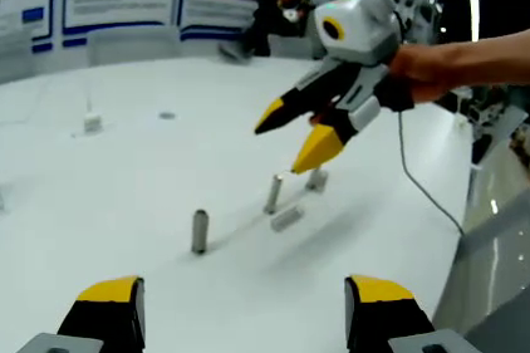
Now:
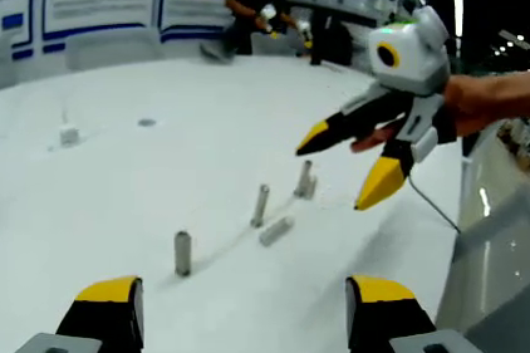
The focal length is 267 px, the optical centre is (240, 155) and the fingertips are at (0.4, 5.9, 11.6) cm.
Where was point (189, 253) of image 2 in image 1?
[205, 232]
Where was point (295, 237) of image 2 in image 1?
[305, 226]
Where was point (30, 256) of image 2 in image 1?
[50, 233]
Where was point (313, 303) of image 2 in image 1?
[320, 288]
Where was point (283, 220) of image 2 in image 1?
[294, 209]
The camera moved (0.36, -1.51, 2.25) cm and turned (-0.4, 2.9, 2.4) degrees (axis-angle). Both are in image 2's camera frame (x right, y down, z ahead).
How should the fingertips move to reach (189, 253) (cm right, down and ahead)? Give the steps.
In image 1: (205, 232)
Lens distortion: too large to triangulate
Estimated depth ≈ 23.3 cm
Right of the camera ≈ -4.8 cm
Down from the camera ≈ 9.0 cm
From the fingertips = (right, down, depth) - fingertips = (-4.8, 9.0, 23.3) - (0.4, 5.9, 11.6) = (-5.2, 3.1, 11.7) cm
Between the fingers? no
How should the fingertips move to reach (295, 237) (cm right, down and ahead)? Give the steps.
In image 1: (305, 226)
Lens distortion: too large to triangulate
Estimated depth ≈ 31.5 cm
Right of the camera ≈ 6.8 cm
Down from the camera ≈ 10.2 cm
From the fingertips = (right, down, depth) - fingertips = (6.8, 10.2, 31.5) - (0.4, 5.9, 11.6) = (6.4, 4.3, 19.9) cm
Between the fingers? no
